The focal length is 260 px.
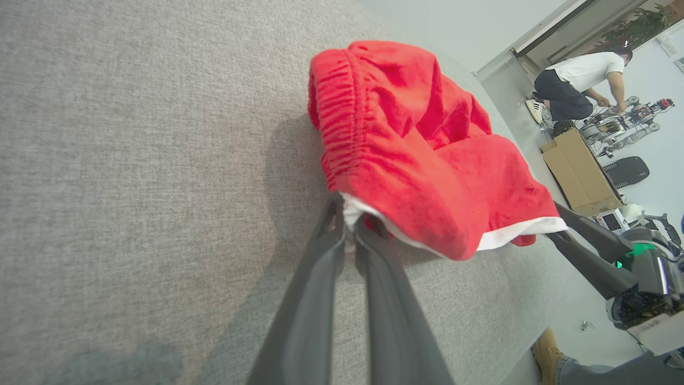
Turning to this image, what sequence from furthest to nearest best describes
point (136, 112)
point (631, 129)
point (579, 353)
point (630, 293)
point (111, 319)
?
point (631, 129) → point (579, 353) → point (630, 293) → point (136, 112) → point (111, 319)

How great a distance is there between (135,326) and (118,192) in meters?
0.05

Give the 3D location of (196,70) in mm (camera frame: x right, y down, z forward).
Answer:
(-81, -64, 145)

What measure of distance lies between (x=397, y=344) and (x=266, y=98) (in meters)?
0.15

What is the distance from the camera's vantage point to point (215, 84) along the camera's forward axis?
148mm

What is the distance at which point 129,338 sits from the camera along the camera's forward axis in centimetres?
9.0

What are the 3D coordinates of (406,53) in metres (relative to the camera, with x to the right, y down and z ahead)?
(0.031, -0.063, 0.125)

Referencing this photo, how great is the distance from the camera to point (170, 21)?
5.84 inches

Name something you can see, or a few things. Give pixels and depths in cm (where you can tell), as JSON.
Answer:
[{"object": "person", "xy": [576, 81], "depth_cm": 237.0}, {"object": "cardboard box", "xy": [580, 171], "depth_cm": 191.7}, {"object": "elastic waistband", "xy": [342, 123]}, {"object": "shoe", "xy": [547, 347], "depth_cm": 81.0}]

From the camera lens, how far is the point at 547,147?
212.5cm

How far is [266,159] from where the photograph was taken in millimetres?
147

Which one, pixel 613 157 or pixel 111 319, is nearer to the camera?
pixel 111 319

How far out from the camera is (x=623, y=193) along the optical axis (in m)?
2.85

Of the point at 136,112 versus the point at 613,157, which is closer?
the point at 136,112

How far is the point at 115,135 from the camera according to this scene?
10.9 centimetres

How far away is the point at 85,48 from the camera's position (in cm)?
11.5

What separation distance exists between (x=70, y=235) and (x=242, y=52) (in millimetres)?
137

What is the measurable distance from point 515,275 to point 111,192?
0.35 meters
